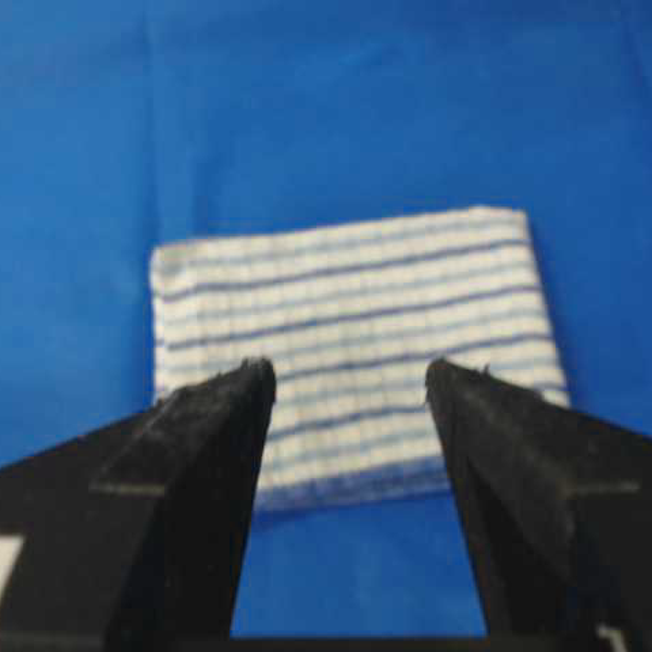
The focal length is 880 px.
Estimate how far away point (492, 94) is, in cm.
49.9
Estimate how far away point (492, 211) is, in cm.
44.4
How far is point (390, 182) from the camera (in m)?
0.471
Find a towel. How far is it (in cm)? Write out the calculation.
Location: (352, 306)
Endpoints: (154, 384), (551, 338)
Span in the image = sqrt((551 - 154)**2 + (384 - 338)**2) = 400 px
Real span ~ 18.5 cm
Distance from the camera = focal length * real span / span in the image = 880 * 18.5 / 400 = 40.7 cm
